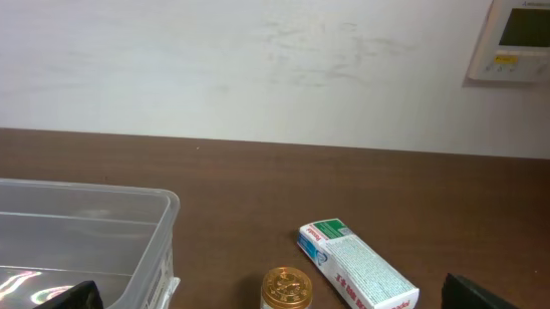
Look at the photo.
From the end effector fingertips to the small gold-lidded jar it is 165 millimetres.
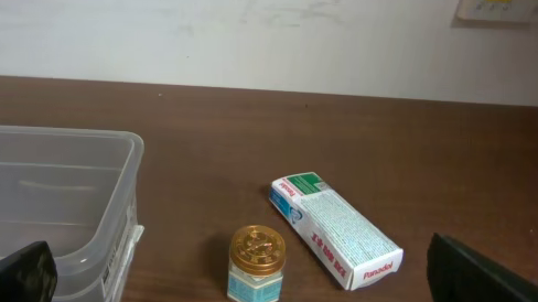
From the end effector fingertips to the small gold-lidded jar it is 164 millimetres.
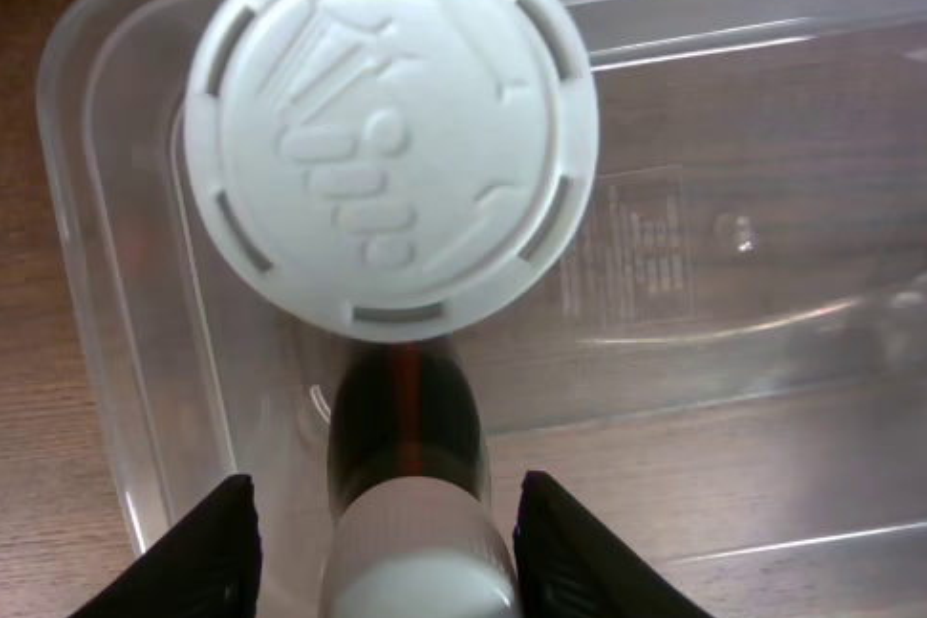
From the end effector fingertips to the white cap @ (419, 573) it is 19 millimetres.
